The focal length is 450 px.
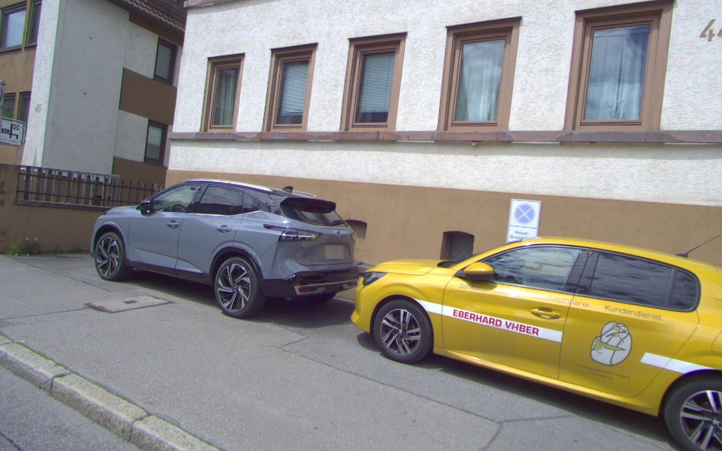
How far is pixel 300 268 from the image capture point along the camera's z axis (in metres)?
5.28

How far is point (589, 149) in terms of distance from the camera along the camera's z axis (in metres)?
5.92

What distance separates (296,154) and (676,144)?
584 centimetres

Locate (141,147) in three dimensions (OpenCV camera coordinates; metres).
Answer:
(-7.63, -2.61, 15.83)

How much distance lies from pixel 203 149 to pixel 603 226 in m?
7.80

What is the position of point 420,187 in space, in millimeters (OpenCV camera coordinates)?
(925, -571, 7062)

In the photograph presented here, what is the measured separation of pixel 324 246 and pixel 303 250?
0.43 meters

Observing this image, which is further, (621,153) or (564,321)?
(621,153)

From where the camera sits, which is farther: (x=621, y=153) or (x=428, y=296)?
(x=621, y=153)

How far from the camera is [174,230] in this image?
606 cm

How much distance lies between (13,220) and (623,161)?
9814 mm

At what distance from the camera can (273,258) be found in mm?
5226

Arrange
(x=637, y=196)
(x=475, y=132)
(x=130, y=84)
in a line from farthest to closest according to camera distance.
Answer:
(x=130, y=84) → (x=475, y=132) → (x=637, y=196)

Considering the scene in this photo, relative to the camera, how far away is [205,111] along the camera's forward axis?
9.82m

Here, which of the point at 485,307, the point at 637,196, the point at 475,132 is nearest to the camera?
the point at 485,307

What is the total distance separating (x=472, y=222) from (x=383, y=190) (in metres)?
1.59

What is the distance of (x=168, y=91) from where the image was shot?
16543mm

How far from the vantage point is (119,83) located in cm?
1492

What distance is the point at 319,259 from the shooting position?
555 cm

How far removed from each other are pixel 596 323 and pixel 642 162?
296 centimetres

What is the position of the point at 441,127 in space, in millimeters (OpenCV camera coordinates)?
(1255, -1472, 7014)

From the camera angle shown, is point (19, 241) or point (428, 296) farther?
point (19, 241)

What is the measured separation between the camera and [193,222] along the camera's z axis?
233 inches
